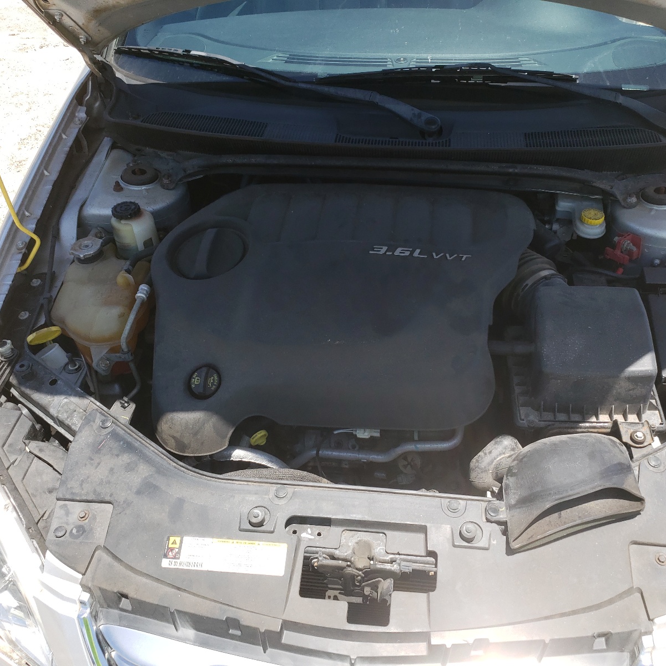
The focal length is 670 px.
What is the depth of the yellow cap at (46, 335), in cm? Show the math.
Edges: (27, 342), (61, 328)
True size ≈ 6.4 cm
Apparent size = sqrt((61 - 27)^2 + (342 - 328)^2) = 37 px
Distance = focal length * true size / apparent size = 670 * 6.4 / 37 = 115.9 cm
